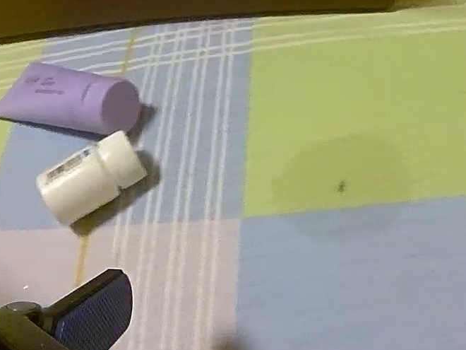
Looking at this image, is the bottle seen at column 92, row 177 narrow enough for a gripper whose fingers open to 3.9 centimetres? Answer: Yes
Up or down: where is the purple tube in the image relative to the bottle? Answer: Up
Keeping the camera still, which direction would the bottle have to move to be centred left-to-right in the image? Answer left or right. Answer: Right
answer left or right: which way must the purple tube move to be horizontally centred in the image? Answer: Right
